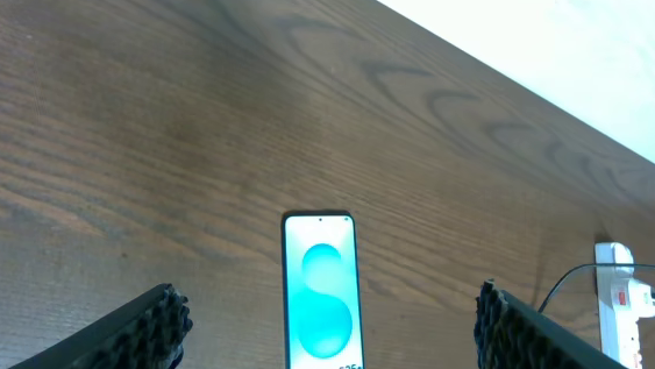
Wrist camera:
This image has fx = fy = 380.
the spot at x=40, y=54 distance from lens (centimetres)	29.3
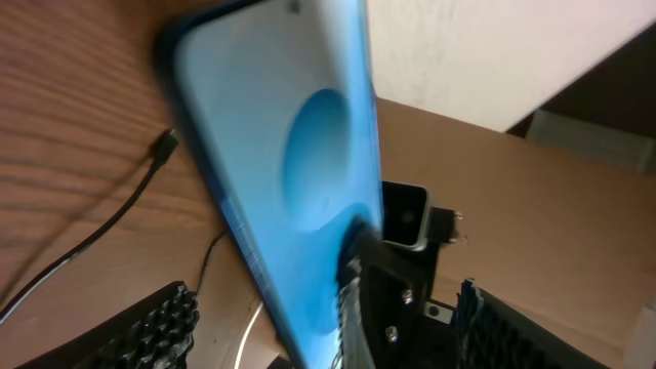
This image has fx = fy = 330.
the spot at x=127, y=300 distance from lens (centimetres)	28.1
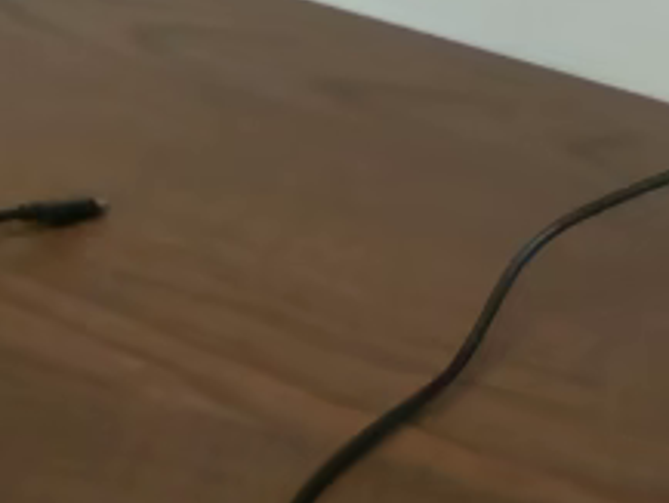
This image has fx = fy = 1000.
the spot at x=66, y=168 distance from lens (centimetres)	43.3
